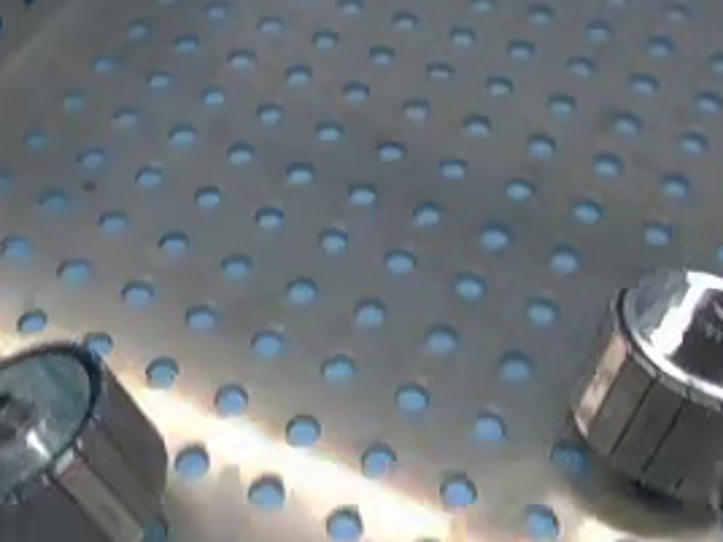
At what distance from the camera does point [573, 527] appear? Answer: approx. 19.6 centimeters
Point [513, 44] is it farther from camera than point [503, 359]? Write 1 for yes and 0 for no. Answer: 1
8 centimeters — is point [565, 535] closer than that to the camera? Write 1 for yes and 0 for no. Answer: 0
I'd like to know which is nearer the camera: point [273, 6] or point [651, 225]. Answer: point [651, 225]
please estimate depth for point [346, 322] Answer: approx. 22.5 centimeters
